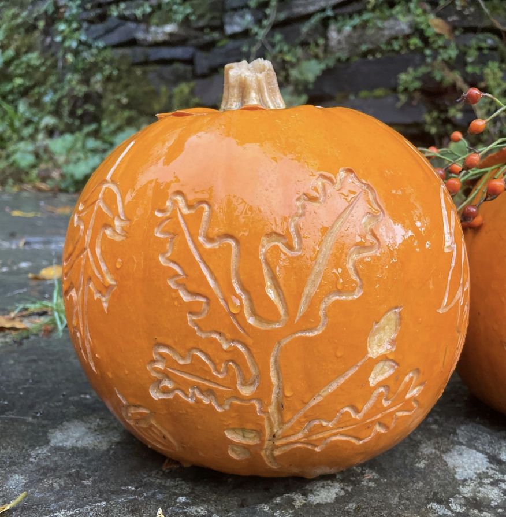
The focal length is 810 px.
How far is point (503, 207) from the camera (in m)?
0.516
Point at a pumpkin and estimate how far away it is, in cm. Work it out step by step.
Pixel: (268, 282)
Endpoints: (69, 230), (464, 334)
Apparent size = √((464 - 69)² + (334 - 230)²) = 408 px
Real size ≈ 22.3 cm
Depth = focal length · real size / apparent size = 810 · 22.3 / 408 = 44.3 cm
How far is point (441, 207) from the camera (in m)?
0.464
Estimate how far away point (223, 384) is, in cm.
43.2
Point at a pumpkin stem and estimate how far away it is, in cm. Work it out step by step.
Pixel: (251, 86)
Endpoints: (224, 84), (279, 88)
Apparent size = √((279 - 224)² + (88 - 84)²) = 55 px
Real size ≈ 3.4 cm
Depth = focal length · real size / apparent size = 810 · 3.4 / 55 = 50.1 cm
